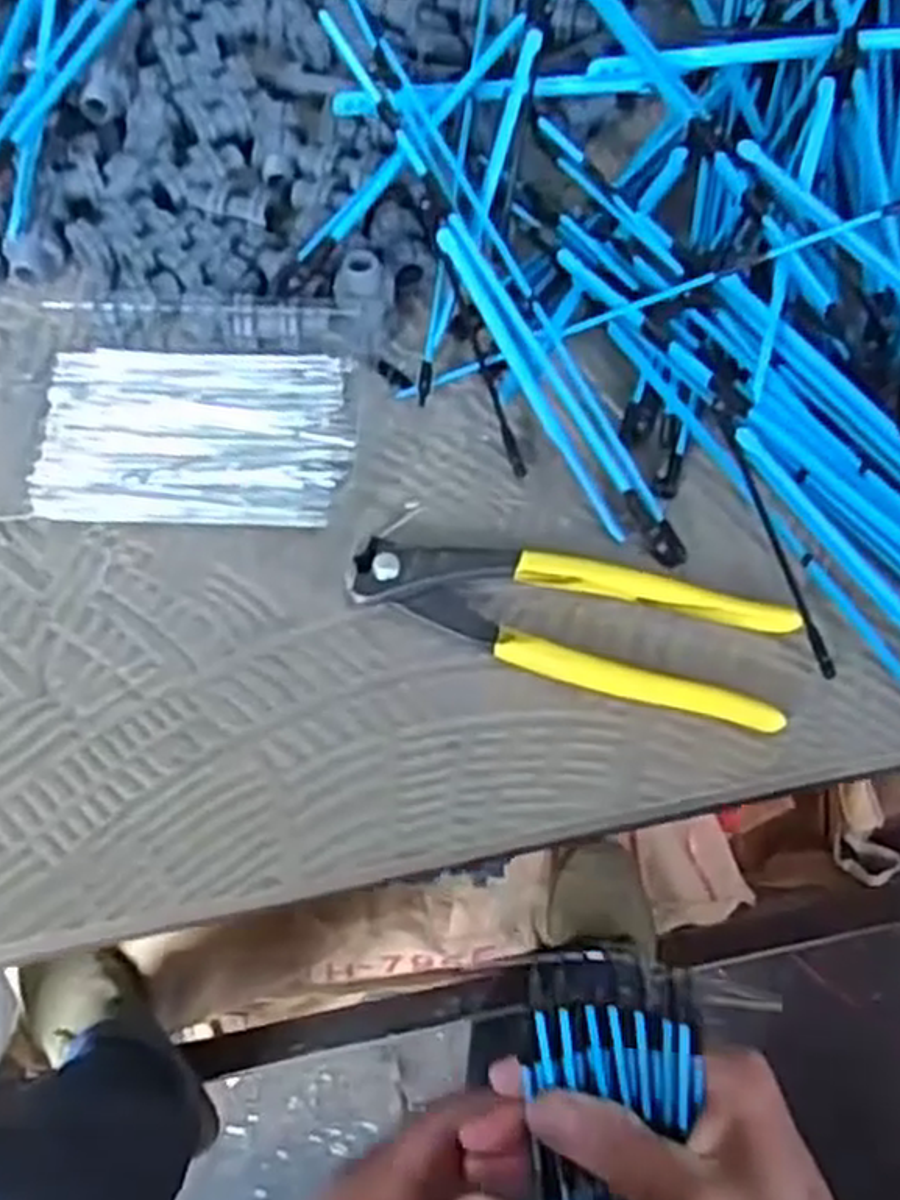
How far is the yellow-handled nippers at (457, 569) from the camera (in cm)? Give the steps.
Endpoints: (379, 537), (796, 635)
Physical size ≈ 15.9 cm
Apparent size = √((796 − 379)² + (635 − 537)²) = 428 px
Focal length ≈ 1110 px
Depth = focal length × physical size ÷ apparent size = 1110 × 15.9 ÷ 428 = 41.2 cm
